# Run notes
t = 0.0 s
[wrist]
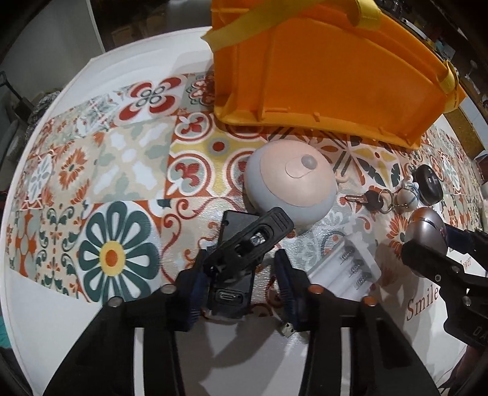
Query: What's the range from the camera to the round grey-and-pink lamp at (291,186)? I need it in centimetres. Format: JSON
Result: {"result_cm": 11.6}
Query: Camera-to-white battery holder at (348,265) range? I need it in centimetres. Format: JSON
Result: {"result_cm": 12.2}
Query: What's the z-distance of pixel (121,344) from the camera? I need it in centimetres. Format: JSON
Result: {"result_cm": 4.5}
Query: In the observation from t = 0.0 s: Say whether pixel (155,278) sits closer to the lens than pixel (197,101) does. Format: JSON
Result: {"result": true}
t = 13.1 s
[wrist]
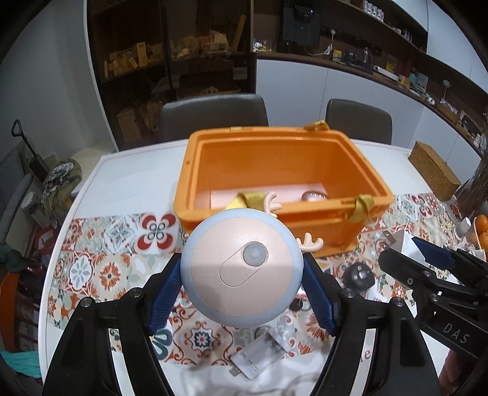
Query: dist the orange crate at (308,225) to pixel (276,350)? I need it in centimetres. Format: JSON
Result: {"result_cm": 18.0}
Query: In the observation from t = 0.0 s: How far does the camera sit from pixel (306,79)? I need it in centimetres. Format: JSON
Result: {"result_cm": 12.0}
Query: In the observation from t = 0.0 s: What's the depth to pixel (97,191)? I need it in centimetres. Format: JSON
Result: {"result_cm": 14.2}
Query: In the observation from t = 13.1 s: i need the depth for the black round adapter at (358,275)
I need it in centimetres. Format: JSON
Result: {"result_cm": 25.1}
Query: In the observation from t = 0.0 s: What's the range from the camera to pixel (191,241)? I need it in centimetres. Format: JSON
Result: {"result_cm": 13.2}
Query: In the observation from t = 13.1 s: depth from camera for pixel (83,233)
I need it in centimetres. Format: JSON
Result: {"result_cm": 33.0}
